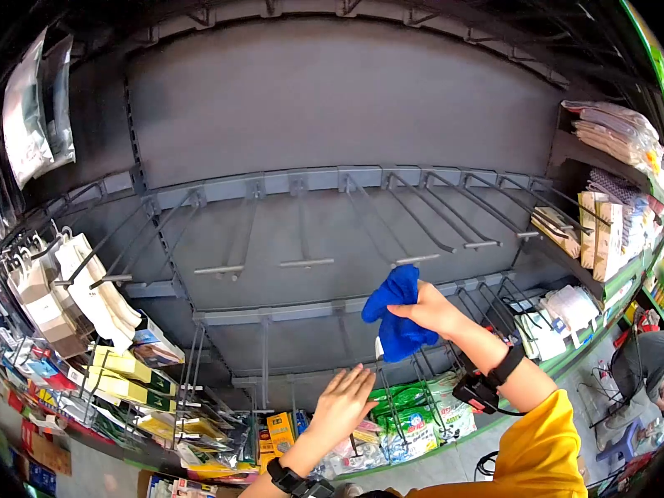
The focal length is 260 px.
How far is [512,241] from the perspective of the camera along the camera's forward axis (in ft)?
2.008

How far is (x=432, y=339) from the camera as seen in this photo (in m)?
0.347

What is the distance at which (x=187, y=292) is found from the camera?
501 millimetres

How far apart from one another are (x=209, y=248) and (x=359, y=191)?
0.939ft

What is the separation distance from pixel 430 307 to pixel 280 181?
0.902 feet

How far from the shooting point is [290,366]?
702 mm

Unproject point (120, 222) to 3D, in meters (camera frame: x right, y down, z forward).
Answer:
(-0.373, -0.047, 0.335)

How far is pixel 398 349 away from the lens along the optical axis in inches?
13.91

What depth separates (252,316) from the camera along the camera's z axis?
20.83 inches

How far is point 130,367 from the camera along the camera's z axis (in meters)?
0.321

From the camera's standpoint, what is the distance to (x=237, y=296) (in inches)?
19.95

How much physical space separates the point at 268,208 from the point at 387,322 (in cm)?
25.7

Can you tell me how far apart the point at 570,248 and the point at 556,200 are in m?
0.124

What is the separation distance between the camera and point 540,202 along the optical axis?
17.82 inches

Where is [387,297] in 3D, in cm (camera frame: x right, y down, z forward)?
(8.1, 7.2, 36.7)

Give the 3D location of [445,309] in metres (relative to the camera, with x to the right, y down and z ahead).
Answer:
(0.147, 0.078, 0.303)
